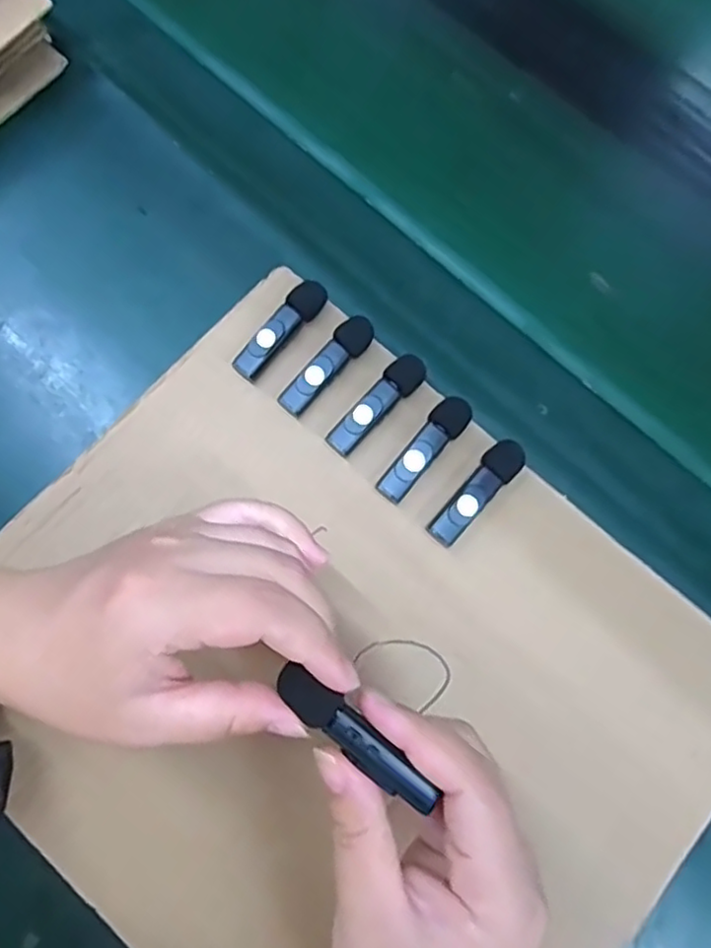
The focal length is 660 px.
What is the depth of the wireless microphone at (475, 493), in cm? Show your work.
Opposite edges: (519, 445), (433, 538)
Actual size parallel to the image plane ≈ 6.6 cm
Size in pixels = √((519 − 433)² + (538 − 445)²) = 127 px
Depth = focal length × actual size ÷ size in pixels = 660 × 6.6 ÷ 127 = 34.3 cm
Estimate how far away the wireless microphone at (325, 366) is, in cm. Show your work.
Opposite edges: (369, 320), (282, 407)
Actual size parallel to the image plane ≈ 6.7 cm
Size in pixels = √((369 − 282)² + (407 − 320)²) = 123 px
Depth = focal length × actual size ÷ size in pixels = 660 × 6.7 ÷ 123 = 36.0 cm
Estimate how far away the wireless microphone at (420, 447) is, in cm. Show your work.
Opposite edges: (465, 400), (384, 496)
Actual size parallel to the image plane ≈ 6.7 cm
Size in pixels = √((465 − 384)² + (496 − 400)²) = 126 px
Depth = focal length × actual size ÷ size in pixels = 660 × 6.7 ÷ 126 = 35.1 cm
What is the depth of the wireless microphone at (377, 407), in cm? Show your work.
Opposite edges: (420, 359), (331, 448)
Actual size parallel to the image plane ≈ 6.7 cm
Size in pixels = √((420 − 331)² + (448 − 359)²) = 126 px
Depth = focal length × actual size ÷ size in pixels = 660 × 6.7 ÷ 126 = 35.1 cm
